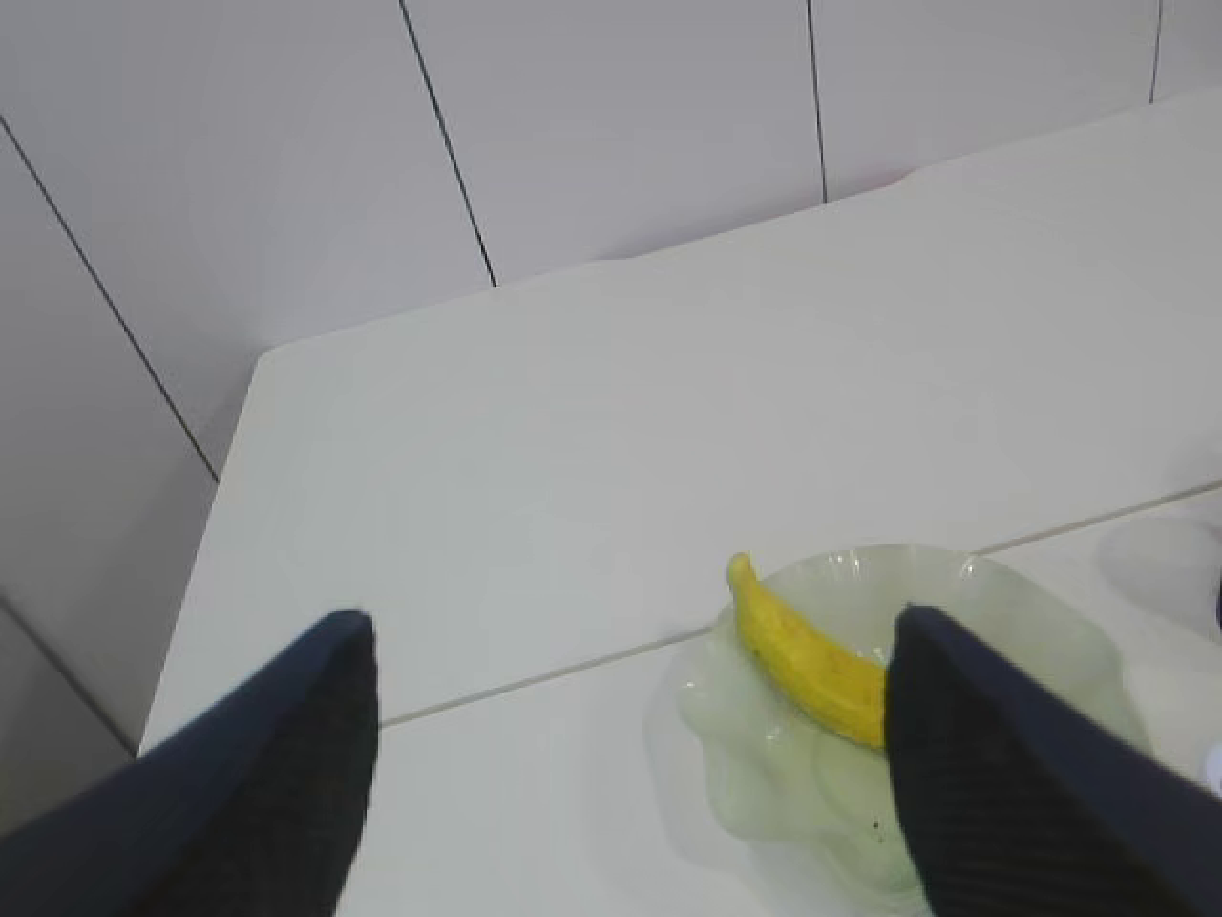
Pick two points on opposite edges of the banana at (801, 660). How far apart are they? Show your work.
True span ~ 3.8 cm
Edges: (779, 688), (823, 635)
Span in pixels = sqrt((823 - 779)**2 + (688 - 635)**2) = 69 px
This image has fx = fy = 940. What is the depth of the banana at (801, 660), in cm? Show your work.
Depth = focal length * true span / span in pixels = 940 * 3.8 / 69 = 51.8 cm
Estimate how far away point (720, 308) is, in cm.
95.2
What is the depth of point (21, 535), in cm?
119.9
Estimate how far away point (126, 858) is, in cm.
6.8
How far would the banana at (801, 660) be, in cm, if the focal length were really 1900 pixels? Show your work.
Depth = focal length * true span / span in pixels = 1900 * 3.8 / 69 = 104.6 cm
